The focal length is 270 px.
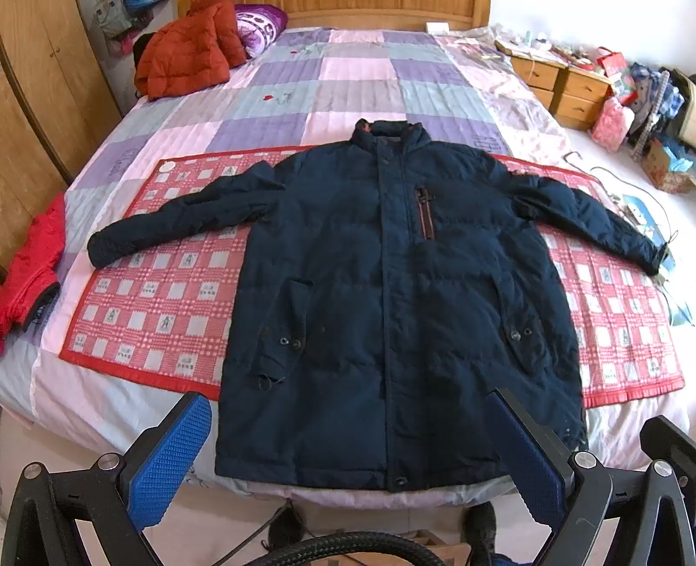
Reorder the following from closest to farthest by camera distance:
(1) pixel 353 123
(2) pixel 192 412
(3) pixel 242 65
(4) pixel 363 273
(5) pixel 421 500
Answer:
1. (2) pixel 192 412
2. (5) pixel 421 500
3. (4) pixel 363 273
4. (1) pixel 353 123
5. (3) pixel 242 65

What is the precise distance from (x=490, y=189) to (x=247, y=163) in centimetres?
60.7

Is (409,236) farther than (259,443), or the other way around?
(409,236)

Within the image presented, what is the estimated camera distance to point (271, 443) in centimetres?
36.7

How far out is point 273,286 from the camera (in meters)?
0.50

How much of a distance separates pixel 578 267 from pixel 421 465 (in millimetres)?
513

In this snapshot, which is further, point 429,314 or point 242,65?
point 242,65

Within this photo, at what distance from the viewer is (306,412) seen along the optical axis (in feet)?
1.30

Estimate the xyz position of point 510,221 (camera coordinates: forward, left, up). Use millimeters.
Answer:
(523, -349, 148)

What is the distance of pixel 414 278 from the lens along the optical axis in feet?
1.59

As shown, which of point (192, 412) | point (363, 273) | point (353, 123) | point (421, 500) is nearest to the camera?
point (192, 412)

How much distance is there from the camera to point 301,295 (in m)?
0.49

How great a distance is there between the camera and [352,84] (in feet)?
2.87

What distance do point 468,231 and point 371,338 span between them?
0.940ft

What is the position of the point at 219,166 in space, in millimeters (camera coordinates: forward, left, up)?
(674, 341, 340)

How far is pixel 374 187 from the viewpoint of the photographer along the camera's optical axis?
1.966 ft

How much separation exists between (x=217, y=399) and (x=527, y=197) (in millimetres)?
742

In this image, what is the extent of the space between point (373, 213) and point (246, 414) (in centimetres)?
43.9

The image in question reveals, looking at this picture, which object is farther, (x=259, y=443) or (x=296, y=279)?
(x=296, y=279)

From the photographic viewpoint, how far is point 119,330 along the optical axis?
1.522ft

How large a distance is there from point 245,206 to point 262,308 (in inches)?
9.34

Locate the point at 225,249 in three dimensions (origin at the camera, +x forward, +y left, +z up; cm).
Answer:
(55.6, 24.7, 8.7)

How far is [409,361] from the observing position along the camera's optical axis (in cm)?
42.2
